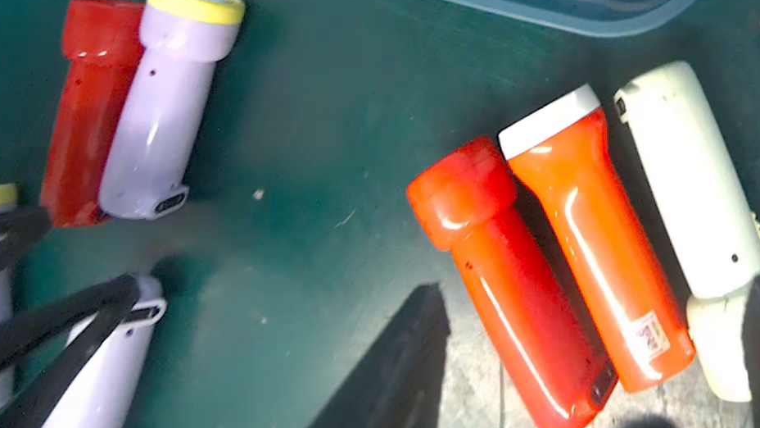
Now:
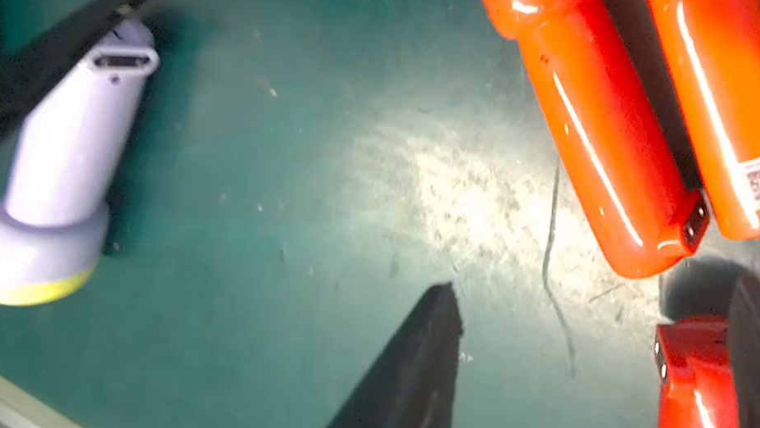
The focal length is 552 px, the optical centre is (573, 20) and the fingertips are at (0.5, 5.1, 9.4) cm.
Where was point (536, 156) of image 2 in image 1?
[483, 344]
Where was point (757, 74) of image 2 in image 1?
[631, 252]
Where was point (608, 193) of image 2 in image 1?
[531, 371]
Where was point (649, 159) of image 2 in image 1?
[561, 335]
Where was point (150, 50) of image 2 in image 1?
[159, 300]
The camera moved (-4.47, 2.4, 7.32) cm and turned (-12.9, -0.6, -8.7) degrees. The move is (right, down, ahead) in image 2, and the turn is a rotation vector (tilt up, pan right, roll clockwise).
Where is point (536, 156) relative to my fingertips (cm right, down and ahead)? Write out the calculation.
Same point in image 1: (483, 344)
Lens distortion: small
With the camera's turn undone = (483, 344) rotated by (12.9, 0.6, 8.7) degrees = (462, 180)
Disparity in x = 462 - 536 = -74 px
Pixels from centre = 462 - 573 = -111 px
Depth = (focal length * move right - pixels from centre * move ahead) / disparity = (552 * (-4.47) - (-111) * 7.32) / (-74) = (-2467.44 - (-812.52)) / (-74) = -1654.92 / (-74) = 22.4 cm
Right of the camera ≈ -1.5 cm
Down from the camera ≈ 5.2 cm
From the fingertips = (right, down, depth) - fingertips = (-1.5, 5.2, 22.4) - (0.5, 5.1, 9.4) = (-2.0, 0.1, 13.0) cm
If I closed now, would that point be between the fingertips? no
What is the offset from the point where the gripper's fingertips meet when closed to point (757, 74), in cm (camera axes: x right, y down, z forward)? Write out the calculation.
Same point in image 1: (631, 252)
Lens distortion: small
With the camera's turn undone = (631, 252) rotated by (12.9, 0.6, 8.7) degrees = (608, 123)
Disparity in x = 608 - 757 = -149 px
Pixels from centre = 608 - 573 = 35 px
Depth = (focal length * move right - pixels from centre * move ahead) / disparity = (552 * (-4.47) - 35 * 7.32) / (-149) = (-2467.44 - 256.2) / (-149) = -2723.64 / (-149) = 18.3 cm
Right of the camera = (x - centre x) * depth / focal length = (757 - 573) * 18.3 / 552 = 6.1 cm
Down from the camera = (y - centre y) * depth / focal length = (74 - 20) * 18.3 / 552 = 1.8 cm
From the fingertips = (right, down, depth) - fingertips = (6.1, 1.8, 18.3) - (0.5, 5.1, 9.4) = (5.6, -3.3, 8.9) cm
If I closed now, would that point be between the fingertips? no
